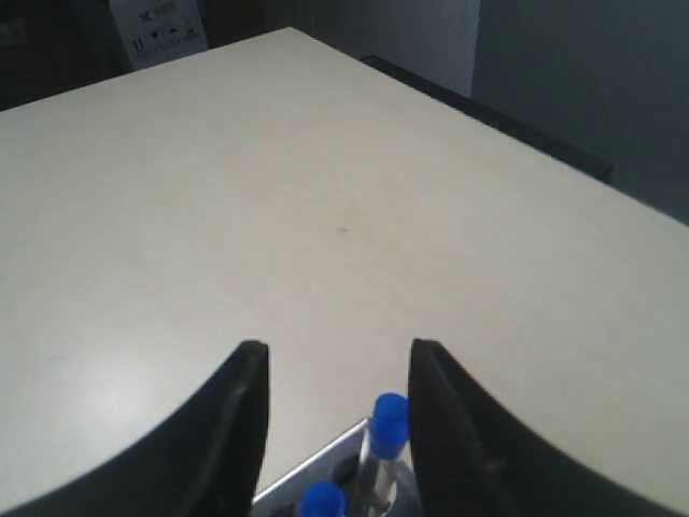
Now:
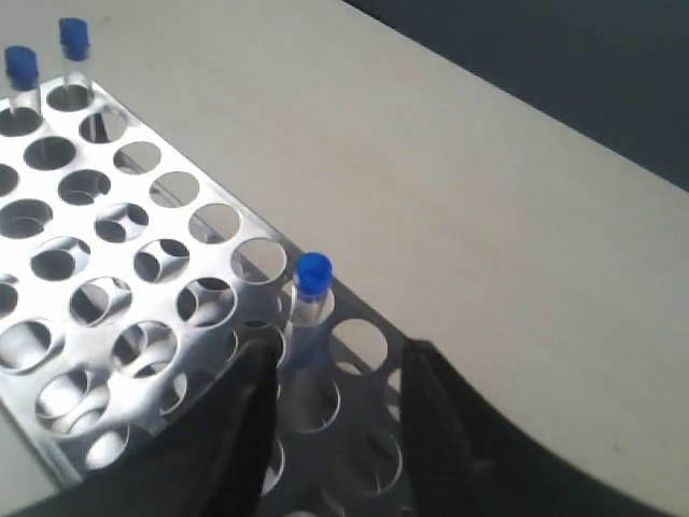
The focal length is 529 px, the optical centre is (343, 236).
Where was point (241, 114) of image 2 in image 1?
[519, 377]
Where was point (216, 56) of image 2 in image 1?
[470, 279]
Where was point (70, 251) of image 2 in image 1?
out of view
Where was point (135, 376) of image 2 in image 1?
out of view
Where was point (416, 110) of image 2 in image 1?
out of view
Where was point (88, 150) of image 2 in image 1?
out of view
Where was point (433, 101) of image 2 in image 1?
out of view
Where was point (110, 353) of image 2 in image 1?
out of view
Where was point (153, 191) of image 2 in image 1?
out of view
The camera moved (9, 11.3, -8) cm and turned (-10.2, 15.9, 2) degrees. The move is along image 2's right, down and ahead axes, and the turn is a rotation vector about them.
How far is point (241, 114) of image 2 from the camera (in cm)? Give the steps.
In image 1: (519, 377)
Lens distortion: small
Without the rotation = (519, 377) rotated by (10.2, -15.9, -2) degrees = (366, 271)
Parallax in y = 271 - 114 = 157 px
Pixels from centre = 271 - 236 = 35 px
Depth = (focal length * move down - pixels from centre * move ahead) / parallax = (529 * 11.3 - 35 * (-8)) / 157 = (5977.7 - (-280)) / 157 = 6257.7 / 157 = 39.9 cm
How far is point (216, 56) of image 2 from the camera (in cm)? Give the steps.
In image 1: (470, 279)
Lens distortion: small
Without the rotation = (470, 279) rotated by (10.2, -15.9, -2) degrees = (320, 182)
Parallax in y = 182 - 56 = 126 px
Pixels from centre = 182 - 236 = -54 px
Depth = (focal length * move down - pixels from centre * move ahead) / parallax = (529 * 11.3 - (-54) * (-8)) / 126 = (5977.7 - 432) / 126 = 5545.7 / 126 = 44.0 cm
